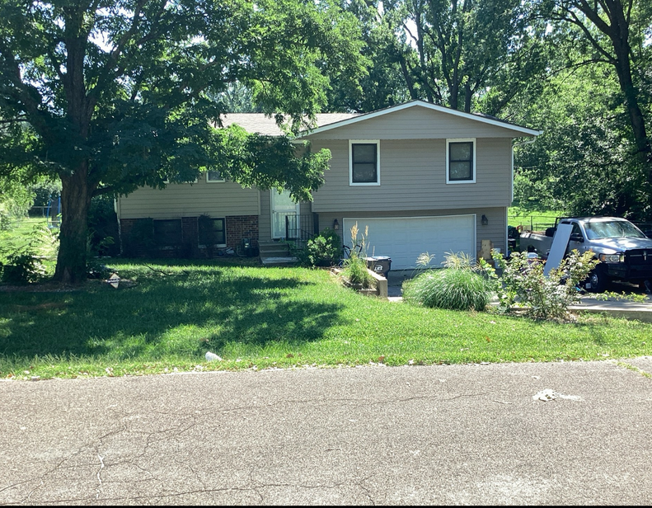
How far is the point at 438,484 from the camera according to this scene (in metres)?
4.14

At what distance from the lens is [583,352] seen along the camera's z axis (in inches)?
314

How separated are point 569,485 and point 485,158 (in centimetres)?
1805

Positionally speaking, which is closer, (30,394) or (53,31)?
(30,394)

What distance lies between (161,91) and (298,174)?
383 cm

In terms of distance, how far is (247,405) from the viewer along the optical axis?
5713mm

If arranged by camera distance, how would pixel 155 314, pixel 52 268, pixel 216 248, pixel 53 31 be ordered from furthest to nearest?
pixel 216 248, pixel 52 268, pixel 53 31, pixel 155 314

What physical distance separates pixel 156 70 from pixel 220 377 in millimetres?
9275

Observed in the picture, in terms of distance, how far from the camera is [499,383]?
6.49 metres

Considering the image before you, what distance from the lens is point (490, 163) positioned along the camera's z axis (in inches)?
830

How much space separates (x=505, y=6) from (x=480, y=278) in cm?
1551

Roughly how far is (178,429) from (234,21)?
36.4ft

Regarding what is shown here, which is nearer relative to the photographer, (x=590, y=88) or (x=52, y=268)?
(x=52, y=268)

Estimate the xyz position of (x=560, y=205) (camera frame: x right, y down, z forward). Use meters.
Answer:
(11.74, -2.41, 29.75)

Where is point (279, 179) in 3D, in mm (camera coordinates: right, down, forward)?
(-1161, -1877, 14969)

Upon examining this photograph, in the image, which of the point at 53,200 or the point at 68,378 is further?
the point at 53,200

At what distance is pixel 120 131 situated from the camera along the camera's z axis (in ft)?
39.3

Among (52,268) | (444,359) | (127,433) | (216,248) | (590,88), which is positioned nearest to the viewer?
(127,433)

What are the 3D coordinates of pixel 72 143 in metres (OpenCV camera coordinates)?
(-5.09, -2.23, 11.97)

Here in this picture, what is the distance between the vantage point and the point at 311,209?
20.1 m

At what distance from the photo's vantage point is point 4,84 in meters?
11.1

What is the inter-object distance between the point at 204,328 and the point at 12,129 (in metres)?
6.93

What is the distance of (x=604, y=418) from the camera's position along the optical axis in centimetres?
541
